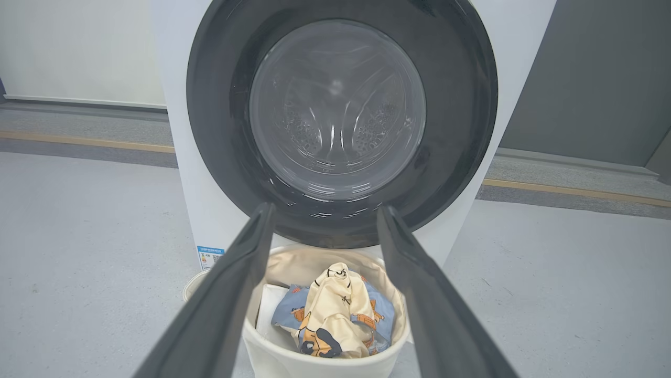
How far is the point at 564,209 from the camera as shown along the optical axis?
127.9 centimetres

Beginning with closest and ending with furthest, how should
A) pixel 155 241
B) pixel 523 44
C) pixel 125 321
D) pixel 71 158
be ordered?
pixel 523 44
pixel 125 321
pixel 155 241
pixel 71 158

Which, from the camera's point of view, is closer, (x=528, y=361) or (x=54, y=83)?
(x=528, y=361)

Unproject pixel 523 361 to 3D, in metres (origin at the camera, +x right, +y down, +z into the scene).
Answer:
(0.461, 0.437, 0.597)

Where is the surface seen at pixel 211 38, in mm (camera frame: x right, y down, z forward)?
(-181, -212, 367)

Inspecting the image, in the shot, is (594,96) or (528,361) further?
(594,96)

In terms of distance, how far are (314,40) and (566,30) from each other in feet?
4.938

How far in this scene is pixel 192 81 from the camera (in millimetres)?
399

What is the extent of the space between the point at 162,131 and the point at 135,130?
0.140 meters

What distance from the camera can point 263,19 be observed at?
359mm

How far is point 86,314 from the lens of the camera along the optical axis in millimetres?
577

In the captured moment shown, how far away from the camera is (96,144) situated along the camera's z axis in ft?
3.819

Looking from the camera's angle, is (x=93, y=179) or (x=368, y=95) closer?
(x=368, y=95)

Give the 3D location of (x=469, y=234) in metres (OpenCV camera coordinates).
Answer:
(0.546, 0.209, 1.029)

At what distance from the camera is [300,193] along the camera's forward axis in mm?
507

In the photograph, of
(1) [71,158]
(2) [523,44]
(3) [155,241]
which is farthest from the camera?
(1) [71,158]

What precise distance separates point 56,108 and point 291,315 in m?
1.716

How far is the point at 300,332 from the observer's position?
0.409 metres

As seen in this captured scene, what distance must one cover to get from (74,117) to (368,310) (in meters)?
1.682

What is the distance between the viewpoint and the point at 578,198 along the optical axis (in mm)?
1274

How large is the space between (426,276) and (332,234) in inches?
17.79

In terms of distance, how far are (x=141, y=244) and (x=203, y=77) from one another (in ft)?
2.211

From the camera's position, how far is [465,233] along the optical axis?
1.023 metres
